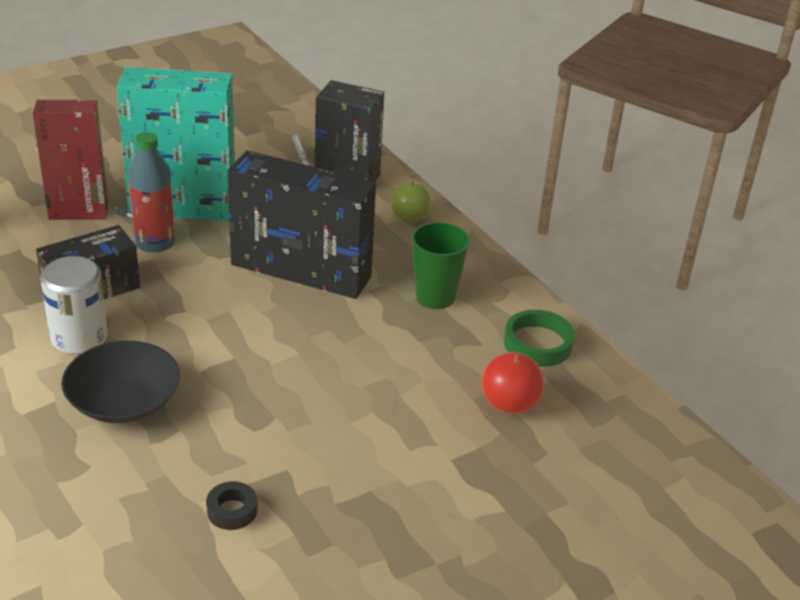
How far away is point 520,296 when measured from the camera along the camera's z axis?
172.5 centimetres

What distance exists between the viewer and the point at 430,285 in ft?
5.443

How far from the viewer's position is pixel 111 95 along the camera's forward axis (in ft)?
6.953

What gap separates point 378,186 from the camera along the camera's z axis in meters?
1.934

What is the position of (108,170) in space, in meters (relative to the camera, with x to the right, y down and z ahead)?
(-0.467, -0.208, 1.926)

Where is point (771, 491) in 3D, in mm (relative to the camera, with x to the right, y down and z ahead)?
(447, 231, 1447)

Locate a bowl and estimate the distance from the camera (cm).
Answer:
[120, 381], 153.0 cm

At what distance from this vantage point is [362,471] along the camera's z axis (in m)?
1.435

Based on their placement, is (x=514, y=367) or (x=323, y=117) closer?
(x=514, y=367)

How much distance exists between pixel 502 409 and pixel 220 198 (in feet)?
1.898

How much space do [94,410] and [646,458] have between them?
2.242ft

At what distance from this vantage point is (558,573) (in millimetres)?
1330

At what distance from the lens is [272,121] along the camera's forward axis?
2.079 metres

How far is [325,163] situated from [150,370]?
1.717ft

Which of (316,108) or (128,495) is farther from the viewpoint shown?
(316,108)

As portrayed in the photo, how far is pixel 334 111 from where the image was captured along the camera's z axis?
184.5cm

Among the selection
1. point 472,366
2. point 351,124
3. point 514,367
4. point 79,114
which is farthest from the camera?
point 351,124

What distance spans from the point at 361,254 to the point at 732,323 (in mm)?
1408
